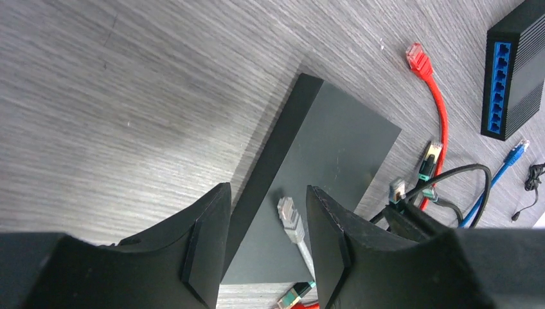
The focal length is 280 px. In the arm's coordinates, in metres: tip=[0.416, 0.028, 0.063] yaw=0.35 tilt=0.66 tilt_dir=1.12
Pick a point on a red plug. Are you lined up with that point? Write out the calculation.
Red plug: at (419, 60)
Spot straight below the gripper: (231, 155)
Offset right in the image ~ 0.162 m
Offset up in the image ~ 0.056 m
Image right, in the arm's axes = (cos(yaw), sin(yaw)) = (cos(0.35), sin(0.35)) = (0.939, 0.343)
Image up, in the arm's axes = (-sin(yaw), cos(yaw)) = (-0.343, 0.939)
Move = offset right * image right + offset up * image up = 0.162 * (0.939, 0.343) + 0.056 * (-0.343, 0.939) = (0.133, 0.108) m
Goal = tip + move = (0.416, 0.028) + (0.133, 0.108) = (0.549, 0.136) m
Distance to move = sqrt(0.133**2 + 0.108**2) = 0.171 m
Lined up (within 0.02 m)? 0.171 >= 0.02, so no
